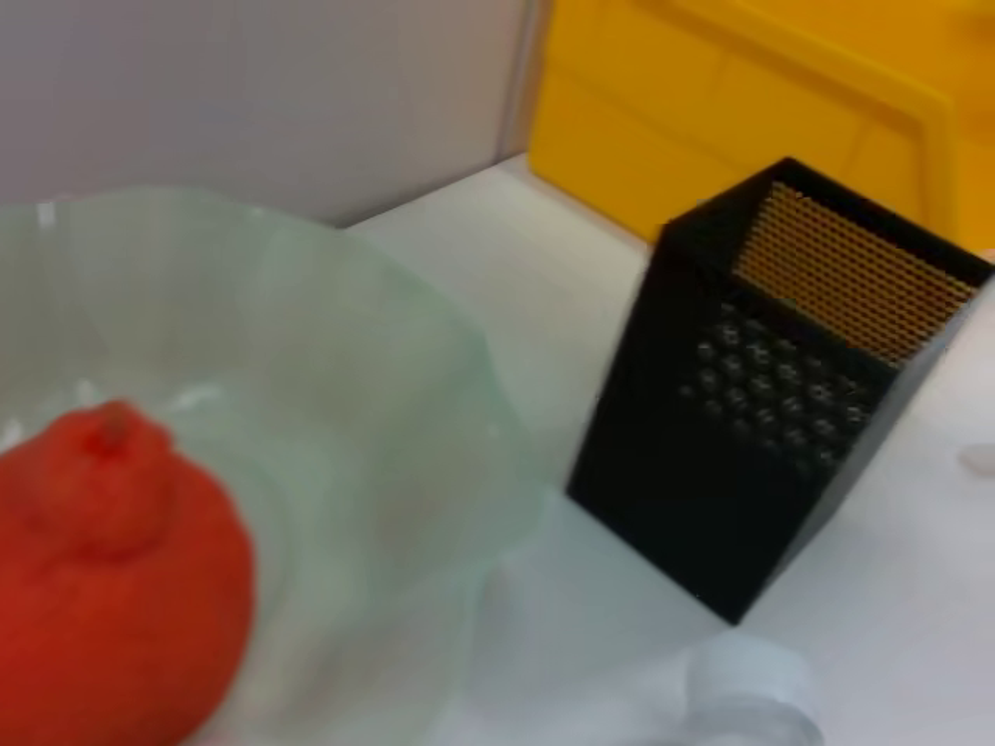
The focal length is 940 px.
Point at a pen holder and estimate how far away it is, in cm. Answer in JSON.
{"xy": [778, 390], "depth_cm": 24.6}
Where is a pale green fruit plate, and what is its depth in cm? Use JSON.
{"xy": [391, 404], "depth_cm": 30.3}
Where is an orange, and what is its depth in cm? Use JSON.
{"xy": [109, 577], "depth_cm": 20.2}
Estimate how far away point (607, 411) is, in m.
0.290
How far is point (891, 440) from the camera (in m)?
0.370
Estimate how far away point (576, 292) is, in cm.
40.9
